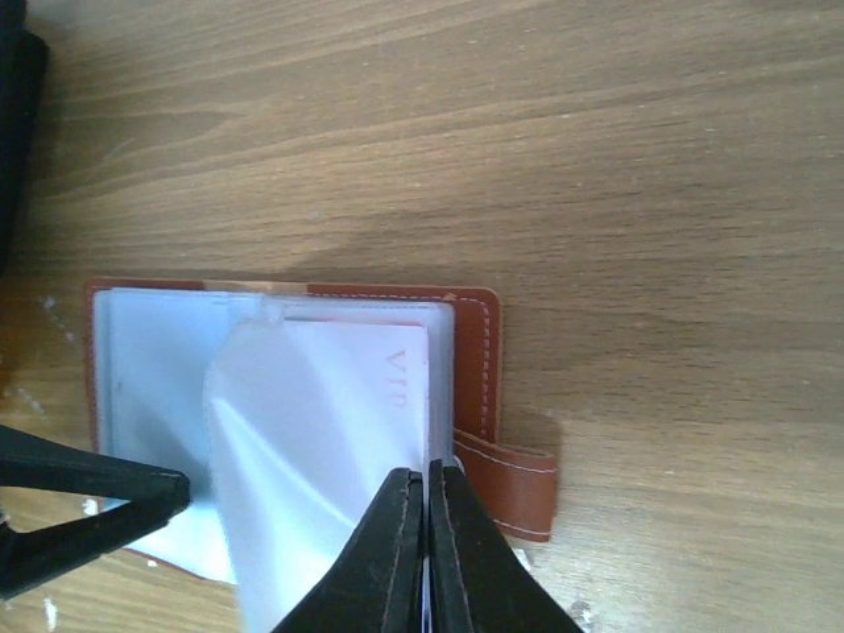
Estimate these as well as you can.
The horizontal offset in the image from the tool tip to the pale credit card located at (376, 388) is 1.3 centimetres left.
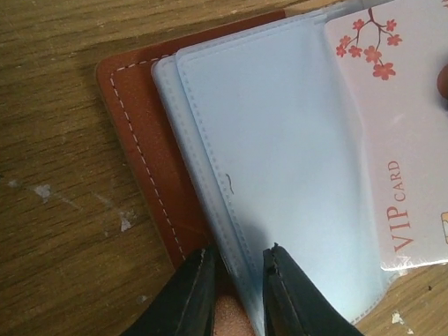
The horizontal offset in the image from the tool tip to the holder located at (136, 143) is 2.7 centimetres left.
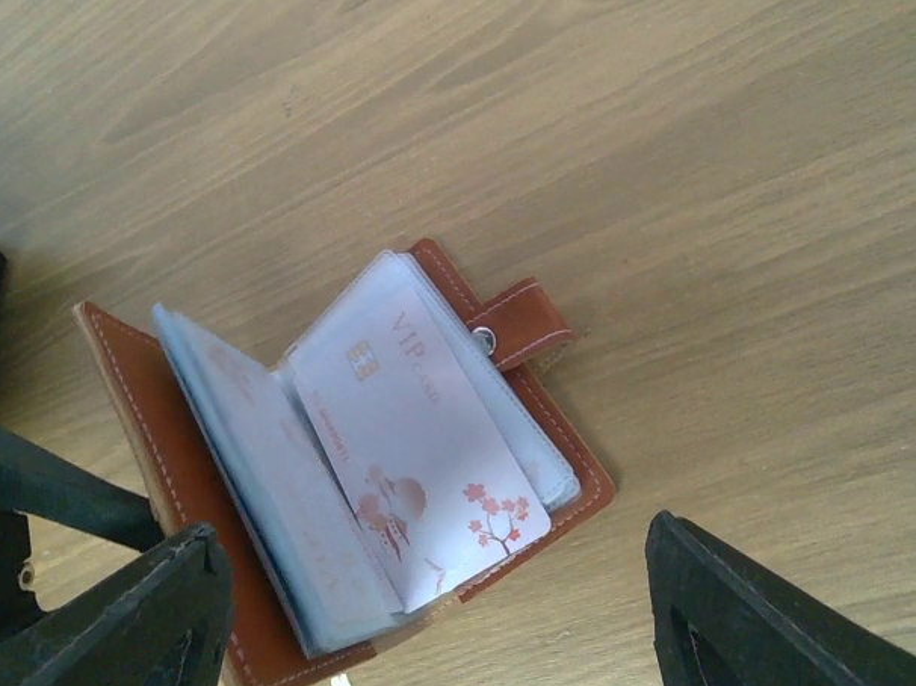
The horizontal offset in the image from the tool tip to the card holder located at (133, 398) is 6.3 centimetres left.
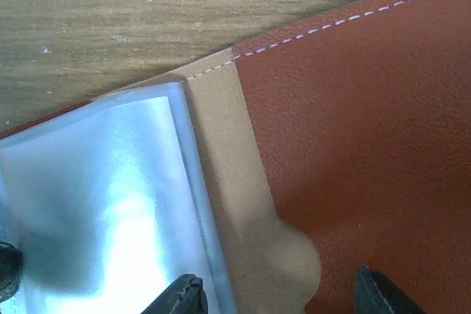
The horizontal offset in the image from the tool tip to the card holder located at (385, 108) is 2.3 centimetres right.
